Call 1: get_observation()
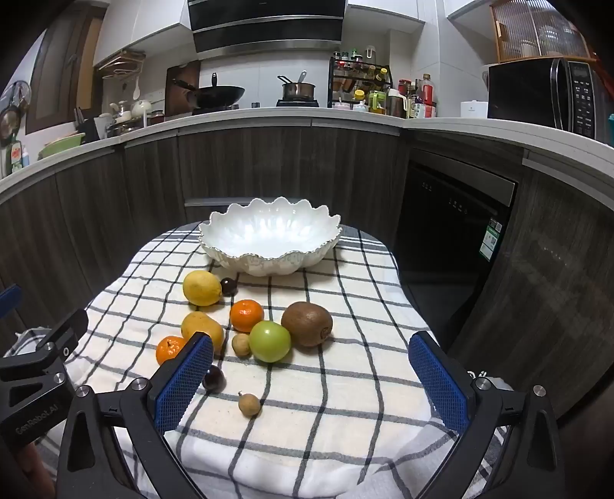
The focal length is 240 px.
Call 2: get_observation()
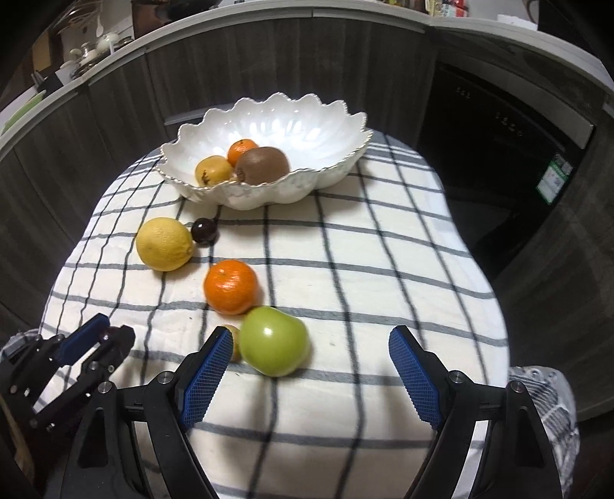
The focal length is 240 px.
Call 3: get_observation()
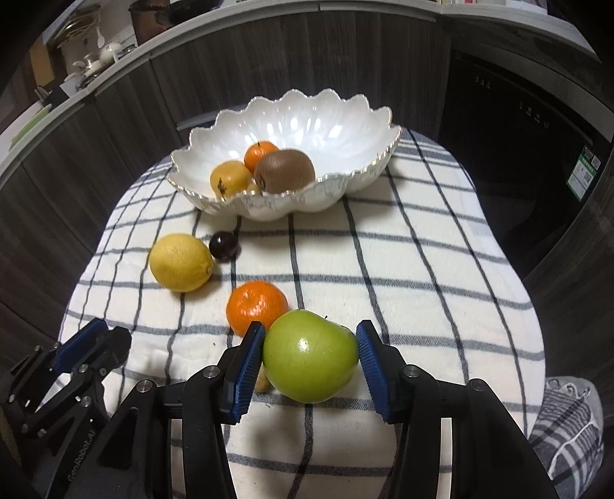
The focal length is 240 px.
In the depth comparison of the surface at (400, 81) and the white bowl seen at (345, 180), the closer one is the white bowl seen at (345, 180).
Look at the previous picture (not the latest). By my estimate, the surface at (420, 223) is 26 centimetres from the camera.
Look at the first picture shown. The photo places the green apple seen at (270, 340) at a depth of 25 centimetres.
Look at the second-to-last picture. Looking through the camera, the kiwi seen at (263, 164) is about 23 centimetres away.
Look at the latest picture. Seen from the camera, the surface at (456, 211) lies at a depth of 23 centimetres.
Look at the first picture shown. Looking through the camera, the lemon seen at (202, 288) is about 31 centimetres away.
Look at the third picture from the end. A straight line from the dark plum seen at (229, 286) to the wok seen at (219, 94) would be 105 centimetres long.
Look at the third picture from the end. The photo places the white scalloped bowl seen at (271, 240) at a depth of 53 centimetres.
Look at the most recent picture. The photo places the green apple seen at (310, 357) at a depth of 9 centimetres.
